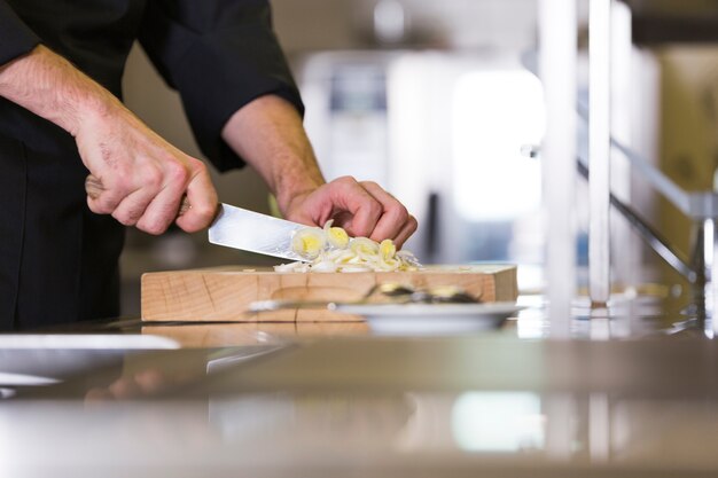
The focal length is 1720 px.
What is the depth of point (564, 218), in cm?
140.0
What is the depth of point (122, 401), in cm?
114.9
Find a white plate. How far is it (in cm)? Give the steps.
Location: (431, 316)
Endpoints: (335, 310), (523, 307)
Span in the image = √((523 - 335)² + (310 - 307)²) = 188 px
Real span ≈ 14.1 cm
Depth = focal length × real span / span in the image = 1720 × 14.1 / 188 = 129.0 cm
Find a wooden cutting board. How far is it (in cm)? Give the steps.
Location: (299, 285)
Endpoints: (141, 299), (513, 279)
Span in the image = √((513 - 141)² + (299 - 279)²) = 373 px
Real span ≈ 33.8 cm
Depth = focal length × real span / span in the image = 1720 × 33.8 / 373 = 155.9 cm
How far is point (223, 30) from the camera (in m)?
2.083
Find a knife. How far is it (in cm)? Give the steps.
Location: (239, 228)
Endpoints: (85, 182), (305, 258)
Span in the image = √((305 - 85)² + (258 - 182)²) = 233 px
Real span ≈ 22.8 cm
Depth = focal length × real span / span in the image = 1720 × 22.8 / 233 = 168.3 cm
